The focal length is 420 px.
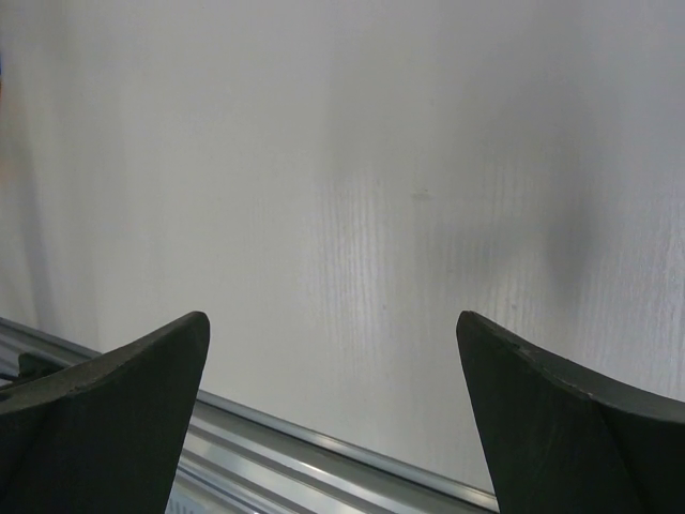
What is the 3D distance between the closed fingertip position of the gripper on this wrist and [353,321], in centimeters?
12.7

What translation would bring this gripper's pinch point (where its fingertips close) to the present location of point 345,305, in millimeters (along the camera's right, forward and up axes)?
(6, 127, -9)

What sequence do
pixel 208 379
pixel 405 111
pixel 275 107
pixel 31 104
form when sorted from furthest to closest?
pixel 31 104
pixel 208 379
pixel 275 107
pixel 405 111

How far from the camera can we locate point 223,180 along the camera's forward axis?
319 millimetres

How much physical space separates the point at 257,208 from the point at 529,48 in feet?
0.640

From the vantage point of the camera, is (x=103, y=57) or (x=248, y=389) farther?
(x=103, y=57)

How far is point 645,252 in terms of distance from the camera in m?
0.184

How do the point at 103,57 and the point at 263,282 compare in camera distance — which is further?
the point at 103,57

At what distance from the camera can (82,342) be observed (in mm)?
486

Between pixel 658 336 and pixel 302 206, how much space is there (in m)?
0.207

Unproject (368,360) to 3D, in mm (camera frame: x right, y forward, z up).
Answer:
(17, 272, -65)

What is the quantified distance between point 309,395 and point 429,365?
0.101m

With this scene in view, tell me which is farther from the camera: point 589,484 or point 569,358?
point 569,358

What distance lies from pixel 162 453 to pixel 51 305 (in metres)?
0.514

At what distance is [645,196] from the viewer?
7.13 inches

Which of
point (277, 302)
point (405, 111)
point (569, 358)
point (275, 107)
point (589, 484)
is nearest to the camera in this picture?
point (589, 484)

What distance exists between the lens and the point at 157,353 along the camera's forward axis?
0.348ft

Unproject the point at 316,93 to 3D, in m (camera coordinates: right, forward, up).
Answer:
(-0.016, 0.263, 0.105)

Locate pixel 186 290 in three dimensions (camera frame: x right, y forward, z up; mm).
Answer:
(-135, 364, -26)

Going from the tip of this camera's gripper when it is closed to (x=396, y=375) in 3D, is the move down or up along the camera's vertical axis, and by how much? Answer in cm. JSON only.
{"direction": "down", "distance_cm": 5.2}

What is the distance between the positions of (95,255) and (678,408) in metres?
0.488

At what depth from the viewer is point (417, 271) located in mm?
245

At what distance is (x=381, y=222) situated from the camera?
0.827 feet

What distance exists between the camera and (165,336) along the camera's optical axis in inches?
4.45

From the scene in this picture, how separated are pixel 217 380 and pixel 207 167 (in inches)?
7.07

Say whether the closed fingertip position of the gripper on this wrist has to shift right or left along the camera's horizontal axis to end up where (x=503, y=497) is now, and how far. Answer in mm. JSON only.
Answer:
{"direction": "right", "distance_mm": 46}

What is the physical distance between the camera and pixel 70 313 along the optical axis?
1.616ft
